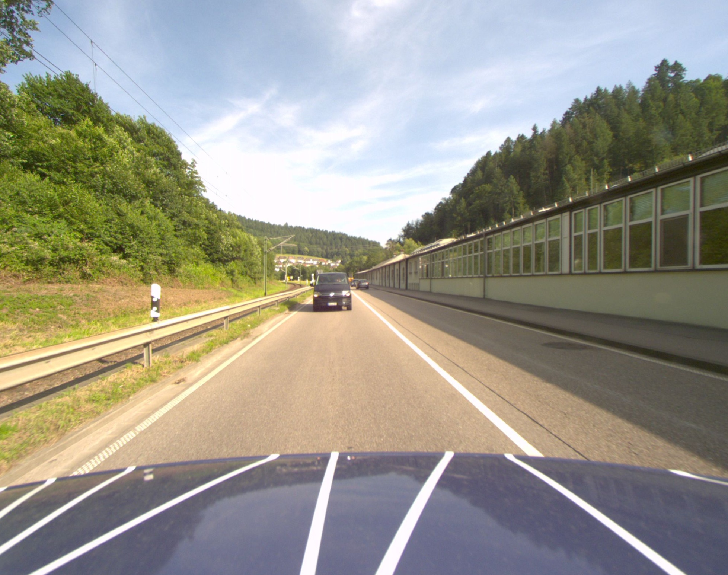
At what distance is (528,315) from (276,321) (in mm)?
9746

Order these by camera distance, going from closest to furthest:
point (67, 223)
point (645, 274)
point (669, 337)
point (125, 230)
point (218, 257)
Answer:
point (669, 337)
point (645, 274)
point (67, 223)
point (125, 230)
point (218, 257)

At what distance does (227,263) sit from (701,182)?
58.1 meters

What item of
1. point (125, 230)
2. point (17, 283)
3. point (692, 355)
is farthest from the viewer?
point (125, 230)

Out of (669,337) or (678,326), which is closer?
(669,337)

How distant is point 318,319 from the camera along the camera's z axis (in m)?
14.2

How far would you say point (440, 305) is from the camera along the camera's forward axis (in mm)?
19163

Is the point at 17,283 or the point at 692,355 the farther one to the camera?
the point at 17,283

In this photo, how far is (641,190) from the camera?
10.8 m

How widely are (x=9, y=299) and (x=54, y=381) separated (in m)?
13.2

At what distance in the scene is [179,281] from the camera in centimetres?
2990

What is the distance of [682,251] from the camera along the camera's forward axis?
31.4 ft

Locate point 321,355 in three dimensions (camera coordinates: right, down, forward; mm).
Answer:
(-992, 1508, 7508)

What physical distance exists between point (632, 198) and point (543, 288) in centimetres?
538

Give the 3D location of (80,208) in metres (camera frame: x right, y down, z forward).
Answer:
(-17.43, -4.80, 19.19)

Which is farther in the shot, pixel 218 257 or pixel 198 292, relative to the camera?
pixel 218 257

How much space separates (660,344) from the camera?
7741 millimetres

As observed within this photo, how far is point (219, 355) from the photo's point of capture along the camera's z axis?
7198 mm

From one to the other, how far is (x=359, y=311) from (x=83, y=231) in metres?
17.0

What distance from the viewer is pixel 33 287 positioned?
1437cm

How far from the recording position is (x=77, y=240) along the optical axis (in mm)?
18327

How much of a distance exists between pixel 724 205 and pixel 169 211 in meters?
36.5

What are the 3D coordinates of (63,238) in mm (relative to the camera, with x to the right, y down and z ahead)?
(-16969, -2761, 17570)
